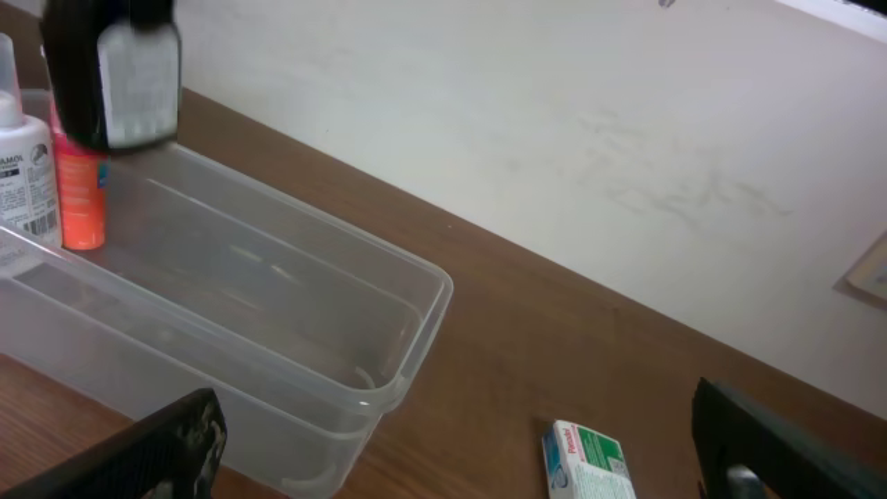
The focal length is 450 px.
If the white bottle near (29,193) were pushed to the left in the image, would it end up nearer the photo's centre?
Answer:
No
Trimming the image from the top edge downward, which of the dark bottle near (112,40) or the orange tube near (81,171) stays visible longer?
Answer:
The orange tube
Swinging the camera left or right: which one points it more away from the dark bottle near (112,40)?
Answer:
Right
